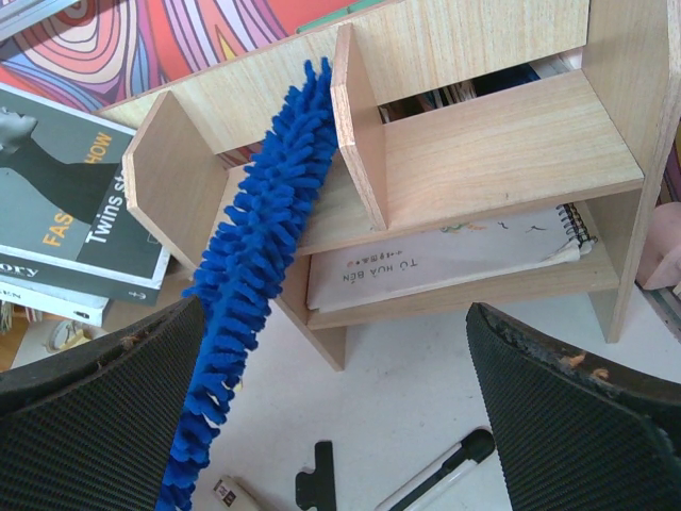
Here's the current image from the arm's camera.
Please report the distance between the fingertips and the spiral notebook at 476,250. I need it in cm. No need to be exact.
31
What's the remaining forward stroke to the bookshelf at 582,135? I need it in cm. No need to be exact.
20
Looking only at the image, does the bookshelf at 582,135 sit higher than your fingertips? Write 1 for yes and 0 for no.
1
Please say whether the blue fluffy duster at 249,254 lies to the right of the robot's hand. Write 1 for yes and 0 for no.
0
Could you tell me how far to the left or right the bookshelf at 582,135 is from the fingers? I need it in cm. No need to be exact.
19 to the right
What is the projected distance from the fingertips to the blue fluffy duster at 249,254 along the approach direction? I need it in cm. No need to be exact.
11
